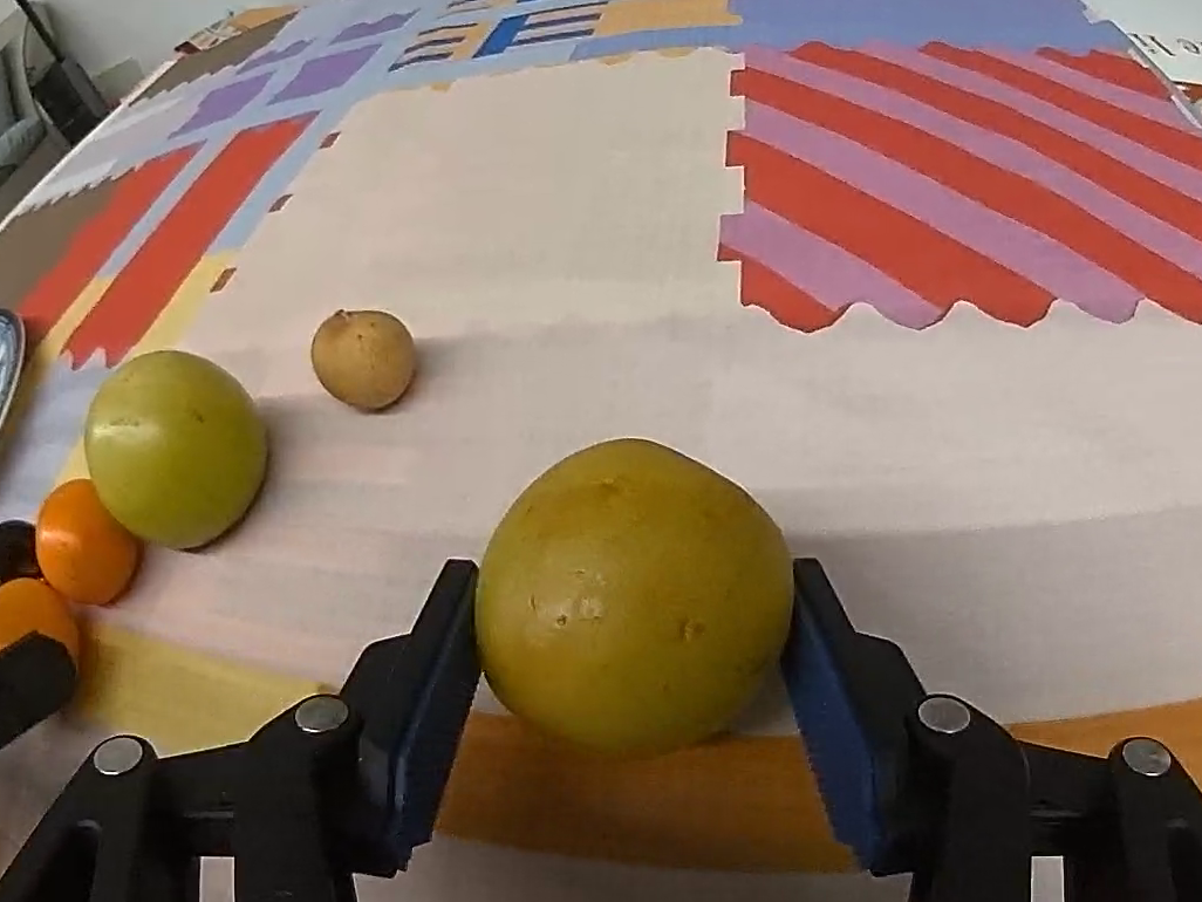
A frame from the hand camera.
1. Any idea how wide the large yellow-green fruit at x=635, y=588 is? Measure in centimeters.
About 4.3 cm
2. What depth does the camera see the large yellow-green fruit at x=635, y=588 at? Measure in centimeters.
About 8.9 cm
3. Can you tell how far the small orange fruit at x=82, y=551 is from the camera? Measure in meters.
About 0.137 m
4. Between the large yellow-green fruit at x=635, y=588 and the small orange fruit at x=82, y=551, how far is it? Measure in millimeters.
About 145 mm
